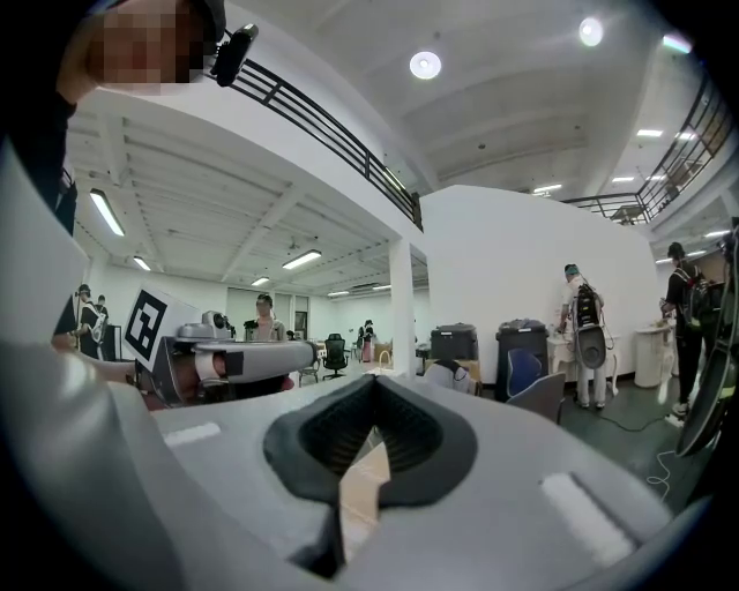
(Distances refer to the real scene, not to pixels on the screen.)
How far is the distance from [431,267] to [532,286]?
1.713 m

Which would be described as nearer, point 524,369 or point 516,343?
point 524,369

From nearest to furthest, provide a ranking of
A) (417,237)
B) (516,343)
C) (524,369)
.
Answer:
(524,369) < (516,343) < (417,237)

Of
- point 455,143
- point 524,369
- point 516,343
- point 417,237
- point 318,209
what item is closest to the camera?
point 524,369

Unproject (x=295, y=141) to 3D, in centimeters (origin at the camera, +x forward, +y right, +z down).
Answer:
(112.6, -67.7, -127.3)

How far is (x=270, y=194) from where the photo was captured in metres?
1.662

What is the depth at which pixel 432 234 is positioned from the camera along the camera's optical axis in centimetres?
313.7

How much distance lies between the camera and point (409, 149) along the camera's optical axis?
359.6 cm

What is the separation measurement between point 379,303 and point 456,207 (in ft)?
12.783

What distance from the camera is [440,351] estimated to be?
208.5cm

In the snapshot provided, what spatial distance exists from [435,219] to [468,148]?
12.013 feet

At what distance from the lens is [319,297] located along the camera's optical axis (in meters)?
5.946

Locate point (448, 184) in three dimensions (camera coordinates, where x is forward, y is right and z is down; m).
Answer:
(5.626, 2.741, -4.021)

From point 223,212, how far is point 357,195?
180.9 cm

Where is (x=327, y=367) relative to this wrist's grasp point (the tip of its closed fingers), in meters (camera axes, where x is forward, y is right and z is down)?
(3.684, -1.103, 1.717)

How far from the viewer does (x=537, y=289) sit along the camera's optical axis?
2048 millimetres

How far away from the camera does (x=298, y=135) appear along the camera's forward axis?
1150 mm

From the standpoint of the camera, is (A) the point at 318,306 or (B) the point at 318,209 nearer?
(B) the point at 318,209

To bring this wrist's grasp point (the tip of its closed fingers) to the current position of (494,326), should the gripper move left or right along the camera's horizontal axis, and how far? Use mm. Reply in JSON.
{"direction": "right", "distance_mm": 1874}

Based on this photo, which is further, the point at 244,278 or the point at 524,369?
the point at 244,278

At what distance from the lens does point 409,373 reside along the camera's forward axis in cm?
212.8

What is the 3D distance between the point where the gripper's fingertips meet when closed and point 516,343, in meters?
2.207

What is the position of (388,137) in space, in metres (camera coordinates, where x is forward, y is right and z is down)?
(3.106, 0.297, -3.398)

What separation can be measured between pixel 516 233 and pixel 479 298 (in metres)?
1.227

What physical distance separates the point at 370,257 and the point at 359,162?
5.577 ft

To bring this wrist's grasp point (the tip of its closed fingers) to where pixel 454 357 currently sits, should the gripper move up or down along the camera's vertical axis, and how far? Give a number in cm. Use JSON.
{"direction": "down", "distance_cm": 75.5}

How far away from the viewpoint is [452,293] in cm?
283.4
